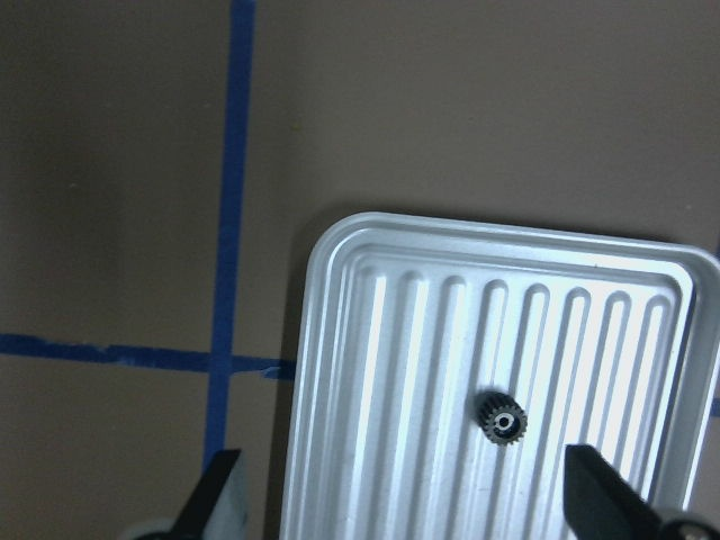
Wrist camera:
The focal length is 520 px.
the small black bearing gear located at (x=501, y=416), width approx. 2.0 cm
